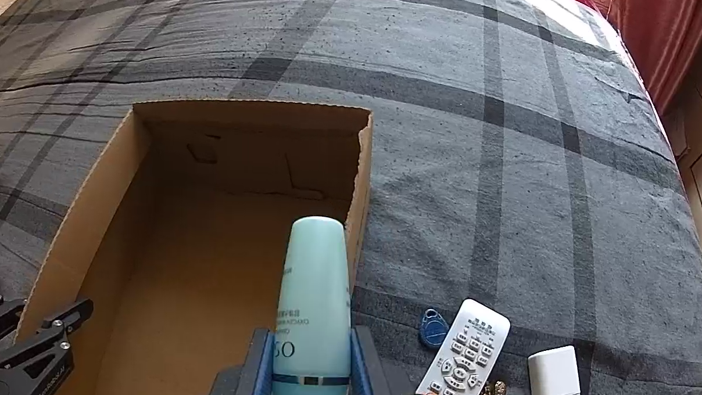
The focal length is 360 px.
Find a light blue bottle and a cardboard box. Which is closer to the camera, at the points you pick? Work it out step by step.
Light blue bottle: pixel (314, 343), depth ≈ 10.8 cm
Cardboard box: pixel (232, 204), depth ≈ 35.4 cm
Compare the depths: 10.8 < 35.4
Closer to the camera: light blue bottle
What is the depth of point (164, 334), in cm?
29.6
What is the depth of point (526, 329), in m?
0.271
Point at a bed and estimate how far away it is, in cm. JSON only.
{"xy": [522, 122], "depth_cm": 38.2}
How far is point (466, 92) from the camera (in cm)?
40.9
